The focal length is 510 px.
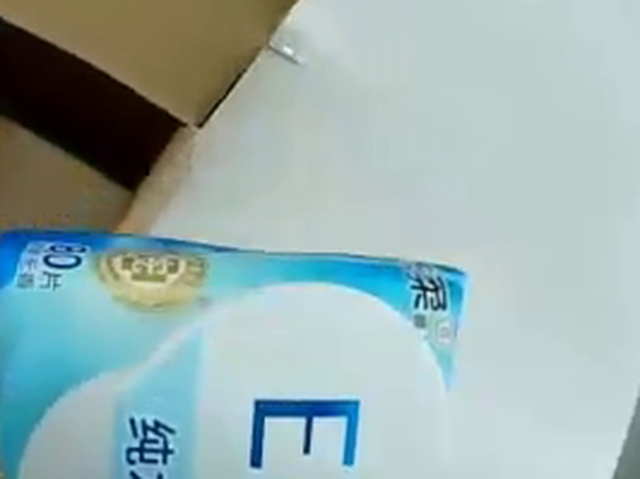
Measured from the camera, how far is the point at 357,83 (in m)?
0.39

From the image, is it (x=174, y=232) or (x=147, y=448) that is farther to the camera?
(x=174, y=232)

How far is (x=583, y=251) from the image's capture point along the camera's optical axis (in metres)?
0.44

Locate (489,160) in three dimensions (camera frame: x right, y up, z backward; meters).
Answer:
(0.149, 0.068, -0.419)

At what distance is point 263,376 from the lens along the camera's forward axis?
74mm

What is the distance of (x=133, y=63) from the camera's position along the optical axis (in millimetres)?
250

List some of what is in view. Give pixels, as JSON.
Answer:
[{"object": "shoe box", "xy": [32, 39]}]

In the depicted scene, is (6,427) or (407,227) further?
(407,227)

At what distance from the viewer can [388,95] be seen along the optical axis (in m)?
0.40

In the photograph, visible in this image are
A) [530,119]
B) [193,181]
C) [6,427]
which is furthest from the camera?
[530,119]

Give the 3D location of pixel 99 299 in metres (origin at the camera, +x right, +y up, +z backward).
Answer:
(-0.033, -0.009, -0.072)

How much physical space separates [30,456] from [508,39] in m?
0.54

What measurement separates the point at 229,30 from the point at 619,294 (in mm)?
435

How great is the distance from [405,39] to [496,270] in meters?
0.21

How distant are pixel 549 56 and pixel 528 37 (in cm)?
3.3

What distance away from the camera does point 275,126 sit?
35.1cm

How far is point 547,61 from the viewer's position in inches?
19.62

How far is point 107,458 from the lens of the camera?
65 millimetres
